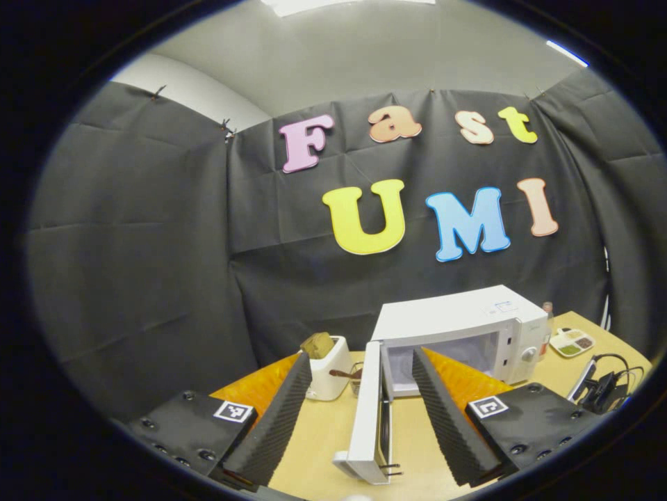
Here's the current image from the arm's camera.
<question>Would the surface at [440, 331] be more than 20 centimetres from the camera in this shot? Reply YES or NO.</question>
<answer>YES</answer>
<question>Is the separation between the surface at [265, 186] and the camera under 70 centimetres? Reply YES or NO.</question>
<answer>NO</answer>
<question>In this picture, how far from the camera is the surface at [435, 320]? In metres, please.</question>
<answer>approximately 0.500 metres</answer>
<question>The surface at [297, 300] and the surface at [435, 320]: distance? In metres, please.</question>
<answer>approximately 0.601 metres</answer>
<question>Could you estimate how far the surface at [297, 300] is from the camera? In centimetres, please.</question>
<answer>approximately 92.9 centimetres</answer>
